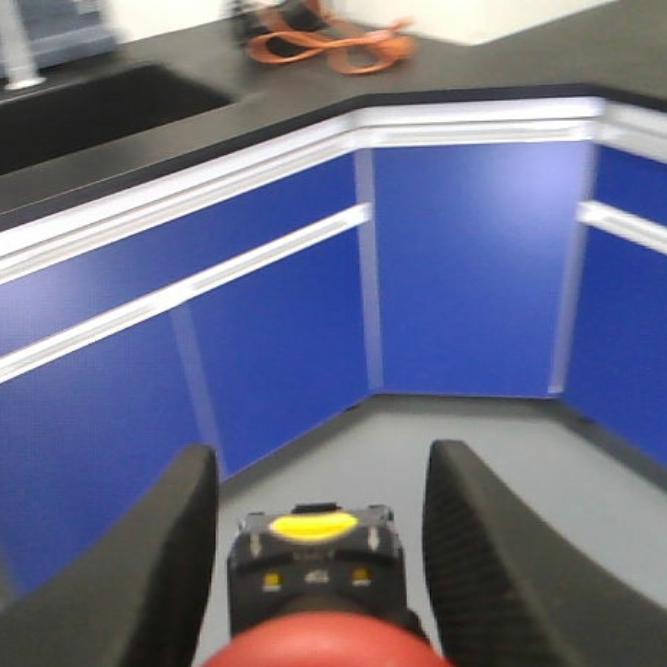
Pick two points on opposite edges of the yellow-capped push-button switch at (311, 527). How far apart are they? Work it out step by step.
True size: about 1.4 cm
Edges: (272, 531), (357, 524)
Size in pixels = sqrt((357 - 272)^2 + (531 - 524)^2) = 85 px
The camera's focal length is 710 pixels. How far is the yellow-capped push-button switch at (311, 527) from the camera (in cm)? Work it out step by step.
Distance = focal length * true size / size in pixels = 710 * 1.4 / 85 = 11.7 cm
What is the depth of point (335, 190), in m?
1.27
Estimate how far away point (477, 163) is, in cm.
123.2
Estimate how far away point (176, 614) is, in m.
0.09
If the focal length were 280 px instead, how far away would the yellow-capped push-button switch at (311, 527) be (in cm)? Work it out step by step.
Distance = focal length * true size / size in pixels = 280 * 1.4 / 85 = 4.6 cm
